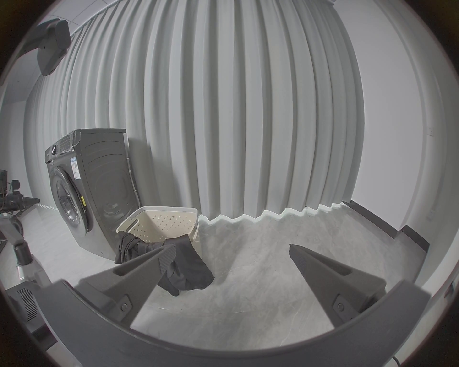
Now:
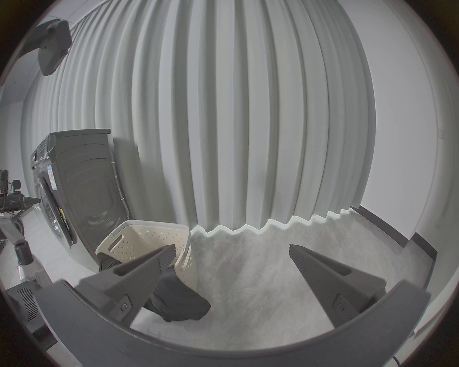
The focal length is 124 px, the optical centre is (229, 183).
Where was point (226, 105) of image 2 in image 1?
[227, 111]
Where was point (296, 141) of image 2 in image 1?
[287, 141]
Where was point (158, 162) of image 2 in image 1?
[167, 158]
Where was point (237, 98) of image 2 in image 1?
[236, 105]
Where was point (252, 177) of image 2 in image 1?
[249, 172]
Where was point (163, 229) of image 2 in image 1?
[175, 213]
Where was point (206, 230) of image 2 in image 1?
[209, 218]
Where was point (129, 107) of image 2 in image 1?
[142, 110]
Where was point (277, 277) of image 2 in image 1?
[271, 257]
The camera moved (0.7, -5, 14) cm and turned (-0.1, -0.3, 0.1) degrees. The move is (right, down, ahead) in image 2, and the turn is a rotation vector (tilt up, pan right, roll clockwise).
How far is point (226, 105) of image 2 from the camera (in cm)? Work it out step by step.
In image 1: (227, 111)
Lens distortion: too large to triangulate
Depth by eye ≈ 67.9 cm
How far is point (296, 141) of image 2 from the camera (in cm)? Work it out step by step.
In image 1: (287, 141)
Lens distortion: too large to triangulate
Depth by eye ≈ 75.7 cm
